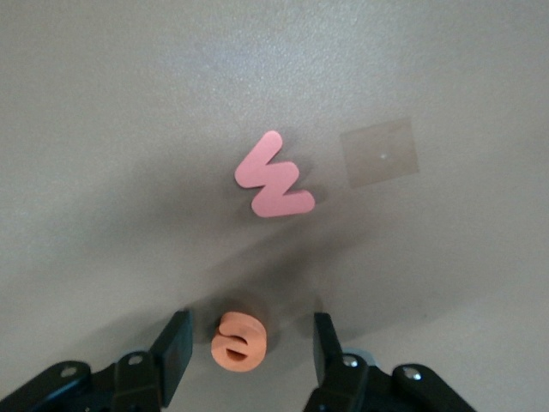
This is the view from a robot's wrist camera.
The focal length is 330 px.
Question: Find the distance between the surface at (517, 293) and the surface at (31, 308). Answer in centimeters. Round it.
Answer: 23 cm

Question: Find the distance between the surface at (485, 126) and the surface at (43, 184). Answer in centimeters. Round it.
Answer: 19 cm

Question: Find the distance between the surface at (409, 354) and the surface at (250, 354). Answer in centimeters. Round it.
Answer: 8 cm

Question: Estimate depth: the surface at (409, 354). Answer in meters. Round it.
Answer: 0.16 m

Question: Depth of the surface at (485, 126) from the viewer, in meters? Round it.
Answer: 0.14 m

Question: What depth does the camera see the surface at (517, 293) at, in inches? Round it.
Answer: 6 in

